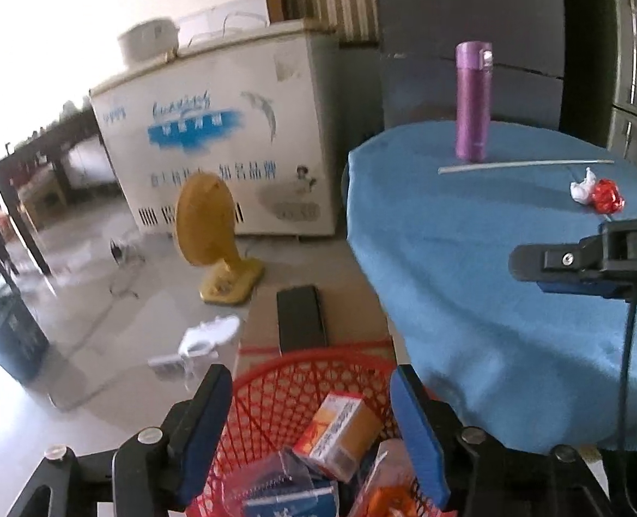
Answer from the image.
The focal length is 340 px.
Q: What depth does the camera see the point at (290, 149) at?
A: The distance from the camera to the point at (290, 149) is 1.182 m.
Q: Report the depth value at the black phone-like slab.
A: Looking through the camera, the black phone-like slab is about 0.535 m away.
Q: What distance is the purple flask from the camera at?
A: The distance between the lens and the purple flask is 0.486 m.
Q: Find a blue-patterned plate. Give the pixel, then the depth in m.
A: This image doesn't seem to have a blue-patterned plate in it.
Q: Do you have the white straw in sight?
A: Yes.
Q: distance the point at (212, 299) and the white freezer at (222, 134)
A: The vector from the point at (212, 299) to the white freezer at (222, 134) has a length of 0.633 m.
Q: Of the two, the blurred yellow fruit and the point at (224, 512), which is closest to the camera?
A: I don't see a blurred yellow fruit.
